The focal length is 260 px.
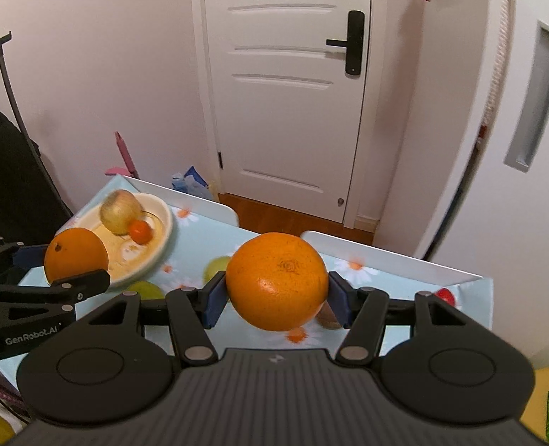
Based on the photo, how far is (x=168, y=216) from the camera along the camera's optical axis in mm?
382

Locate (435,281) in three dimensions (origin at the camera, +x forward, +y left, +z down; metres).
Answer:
(0.313, -0.223, 0.083)

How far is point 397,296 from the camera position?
31.1 centimetres

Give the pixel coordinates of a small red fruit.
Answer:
(445, 296)

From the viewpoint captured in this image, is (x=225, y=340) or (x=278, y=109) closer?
(x=225, y=340)

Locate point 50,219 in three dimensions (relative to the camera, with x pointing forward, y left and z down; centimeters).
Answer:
(55.2, 63.2, -0.5)

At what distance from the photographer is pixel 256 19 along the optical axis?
0.892 metres

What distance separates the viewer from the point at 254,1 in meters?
0.835

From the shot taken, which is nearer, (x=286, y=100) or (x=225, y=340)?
(x=225, y=340)

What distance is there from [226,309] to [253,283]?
215 mm

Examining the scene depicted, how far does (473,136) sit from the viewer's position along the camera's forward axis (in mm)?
240

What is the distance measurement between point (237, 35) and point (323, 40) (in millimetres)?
395

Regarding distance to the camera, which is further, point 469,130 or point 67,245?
point 469,130

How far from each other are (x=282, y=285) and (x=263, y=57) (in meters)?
1.174

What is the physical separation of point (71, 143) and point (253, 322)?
3.086 ft

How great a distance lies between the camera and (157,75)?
3.066 ft

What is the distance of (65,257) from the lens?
146 mm

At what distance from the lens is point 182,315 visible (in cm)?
7.7
